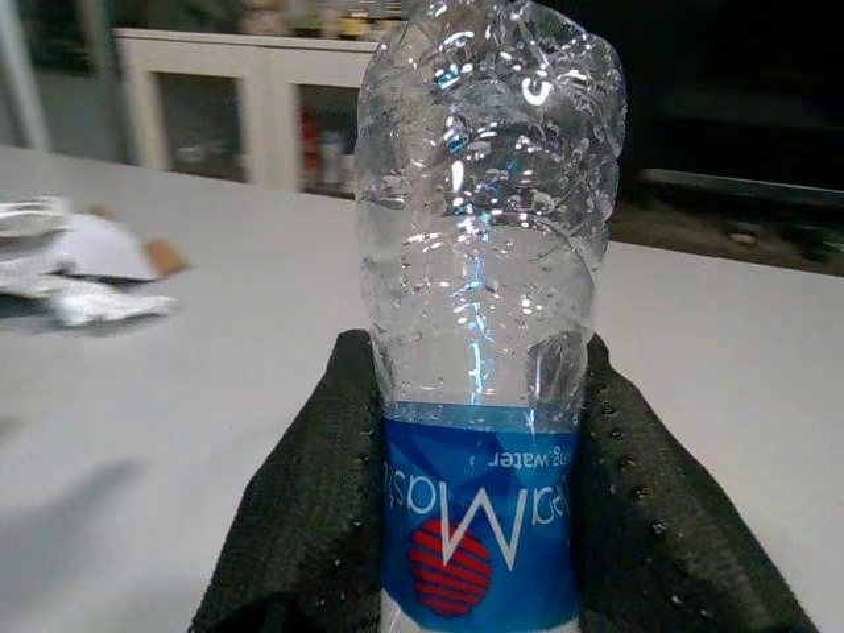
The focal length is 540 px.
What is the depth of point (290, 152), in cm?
113.1
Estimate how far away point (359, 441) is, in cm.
6.4
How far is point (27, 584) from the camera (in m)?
0.197
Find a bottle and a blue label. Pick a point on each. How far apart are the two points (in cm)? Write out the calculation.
Bottle: pixel (491, 108), depth ≈ 7.7 cm
Blue label: pixel (476, 500), depth ≈ 6.3 cm
Gap across the image ≈ 5.1 cm
Depth gap = 7.7 − 6.3 = 1.4 cm
Straight-line distance = √(gap across the image² + depth gap²) = √(5.1² + 1.4²) = 5.3 cm
